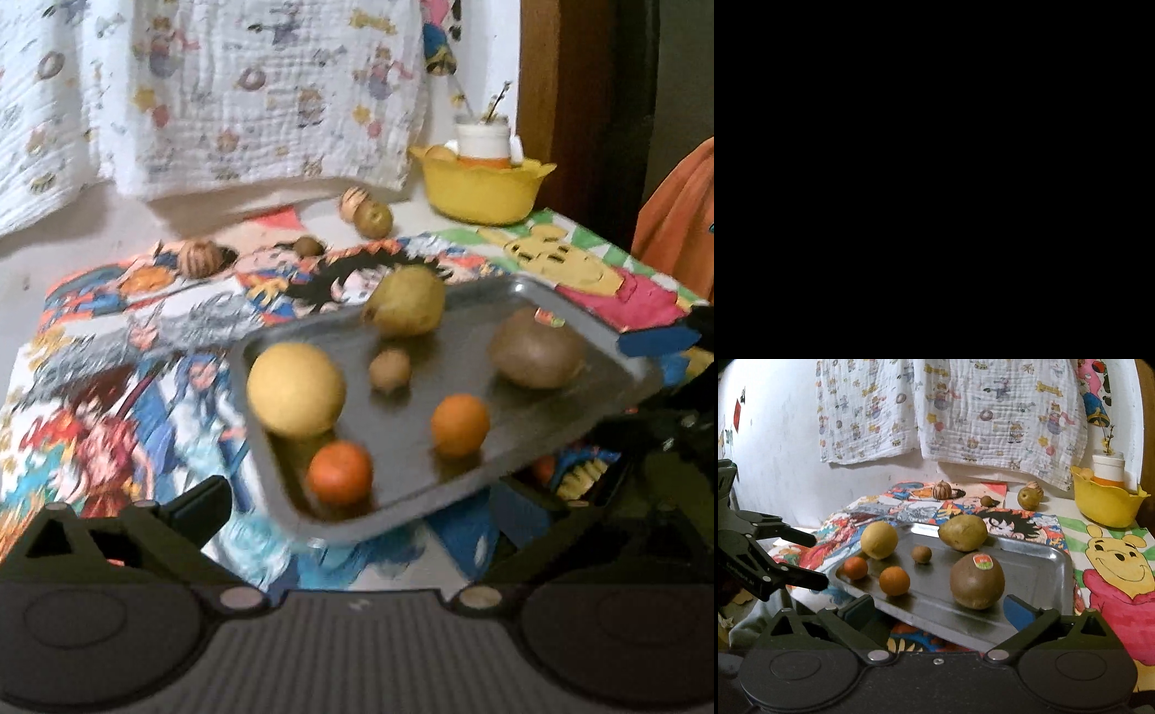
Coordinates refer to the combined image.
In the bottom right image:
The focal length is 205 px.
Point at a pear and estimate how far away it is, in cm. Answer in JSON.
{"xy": [963, 532], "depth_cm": 28.0}
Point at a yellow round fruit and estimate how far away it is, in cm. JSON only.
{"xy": [879, 540], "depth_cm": 28.3}
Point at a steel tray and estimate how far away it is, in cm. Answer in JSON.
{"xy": [1032, 556], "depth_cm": 28.1}
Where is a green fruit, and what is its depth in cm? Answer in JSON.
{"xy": [1028, 498], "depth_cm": 41.1}
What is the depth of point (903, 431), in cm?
54.9
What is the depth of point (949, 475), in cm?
60.4
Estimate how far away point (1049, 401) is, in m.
0.35
